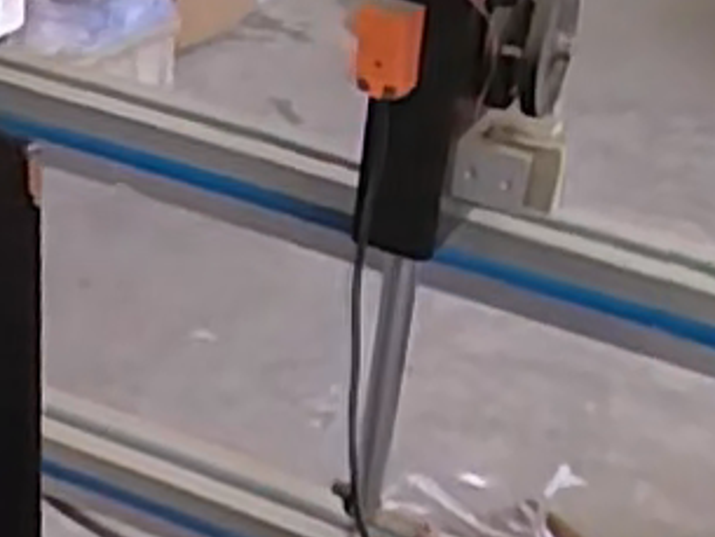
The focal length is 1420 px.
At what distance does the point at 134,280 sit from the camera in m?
2.38

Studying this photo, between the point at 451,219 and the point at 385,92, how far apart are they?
0.10 m

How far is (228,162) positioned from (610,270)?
184 millimetres

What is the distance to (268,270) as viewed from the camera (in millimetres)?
2351

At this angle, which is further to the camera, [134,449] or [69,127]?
[134,449]

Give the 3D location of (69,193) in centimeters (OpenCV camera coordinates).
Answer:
(-50.6, -13.2, 249.3)

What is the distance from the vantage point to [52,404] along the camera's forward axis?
2.674 ft

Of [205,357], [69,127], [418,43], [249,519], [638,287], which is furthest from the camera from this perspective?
[205,357]

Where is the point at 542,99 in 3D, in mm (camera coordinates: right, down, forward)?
(76, -69, 574)

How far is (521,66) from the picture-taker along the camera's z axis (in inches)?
21.92

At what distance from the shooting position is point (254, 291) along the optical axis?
2346 mm

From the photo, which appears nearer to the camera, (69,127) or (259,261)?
(69,127)

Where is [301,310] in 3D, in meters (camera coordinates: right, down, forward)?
(-0.091, 0.068, 2.311)

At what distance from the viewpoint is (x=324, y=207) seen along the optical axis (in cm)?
65.2

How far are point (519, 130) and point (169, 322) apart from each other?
5.995 feet

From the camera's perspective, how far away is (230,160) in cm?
66.2

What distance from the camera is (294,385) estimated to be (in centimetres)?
228.7

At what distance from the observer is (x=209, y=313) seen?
2355mm

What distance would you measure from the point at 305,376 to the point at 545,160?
1.73 meters

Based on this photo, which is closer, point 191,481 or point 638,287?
point 638,287

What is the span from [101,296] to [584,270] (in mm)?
1820

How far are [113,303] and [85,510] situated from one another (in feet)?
5.23

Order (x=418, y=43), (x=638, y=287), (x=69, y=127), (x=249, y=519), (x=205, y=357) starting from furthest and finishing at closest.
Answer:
1. (x=205, y=357)
2. (x=249, y=519)
3. (x=69, y=127)
4. (x=638, y=287)
5. (x=418, y=43)
